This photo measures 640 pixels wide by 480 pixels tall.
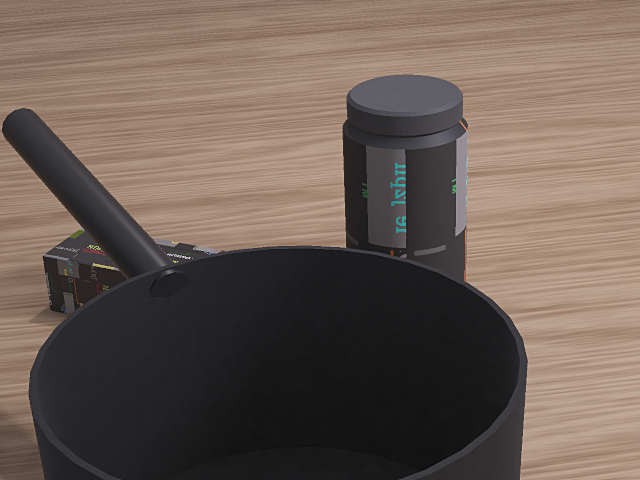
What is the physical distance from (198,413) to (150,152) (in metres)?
0.435

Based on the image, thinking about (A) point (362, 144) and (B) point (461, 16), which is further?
(B) point (461, 16)

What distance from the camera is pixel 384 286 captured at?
613 millimetres

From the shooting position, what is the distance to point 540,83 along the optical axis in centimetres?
115.2

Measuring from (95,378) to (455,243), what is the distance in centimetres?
24.8

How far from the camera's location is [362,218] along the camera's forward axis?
2.432 ft

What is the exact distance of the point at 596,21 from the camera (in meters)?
1.310

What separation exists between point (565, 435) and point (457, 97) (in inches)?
7.59

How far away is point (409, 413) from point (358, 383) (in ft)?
0.095

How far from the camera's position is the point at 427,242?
2.418 ft

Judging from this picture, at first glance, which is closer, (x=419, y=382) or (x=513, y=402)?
(x=513, y=402)

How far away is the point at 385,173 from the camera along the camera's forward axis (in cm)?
72.0

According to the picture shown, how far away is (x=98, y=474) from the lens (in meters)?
0.463

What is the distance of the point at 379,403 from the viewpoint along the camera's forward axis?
64.2 centimetres

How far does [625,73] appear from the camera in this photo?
45.94 inches

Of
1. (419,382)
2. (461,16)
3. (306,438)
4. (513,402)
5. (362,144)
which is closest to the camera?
(513,402)

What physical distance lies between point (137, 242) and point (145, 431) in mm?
90

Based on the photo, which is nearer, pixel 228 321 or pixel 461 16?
pixel 228 321

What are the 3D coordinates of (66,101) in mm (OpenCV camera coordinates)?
(-224, -122, 1157)

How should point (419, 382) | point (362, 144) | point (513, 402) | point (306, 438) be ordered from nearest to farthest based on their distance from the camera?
point (513, 402) < point (419, 382) < point (306, 438) < point (362, 144)

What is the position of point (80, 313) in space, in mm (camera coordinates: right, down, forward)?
(-104, 32, 570)

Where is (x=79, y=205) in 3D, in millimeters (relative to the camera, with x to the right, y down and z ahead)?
(-120, -17, 652)

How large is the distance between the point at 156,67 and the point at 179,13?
0.585 ft
